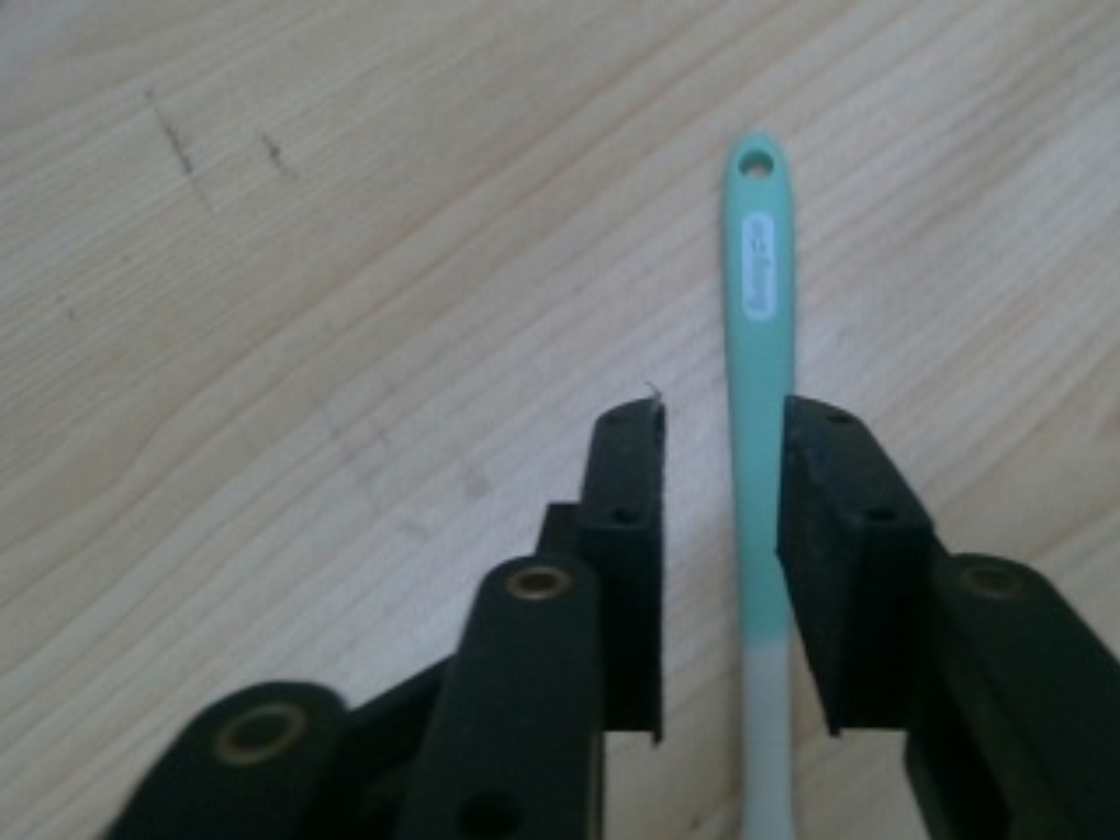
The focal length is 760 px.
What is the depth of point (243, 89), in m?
0.195
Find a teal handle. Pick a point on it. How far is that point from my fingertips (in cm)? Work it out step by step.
Where the fingertips would meet: pixel (709, 470), depth ~ 11.4 cm
Teal handle: pixel (761, 197), depth ~ 16.6 cm
Forward = object depth - fingertip depth = 16.6 - 11.4 = 5.2 cm
Right of the fingertips ~ 1.6 cm
Down from the fingertips ~ -5.6 cm
Distance = sqrt(forward**2 + right**2 + down**2) = sqrt(5.2**2 + 1.6**2 + (-5.6)**2) = 7.8 cm
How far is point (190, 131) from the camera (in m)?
0.194
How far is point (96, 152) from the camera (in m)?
0.196
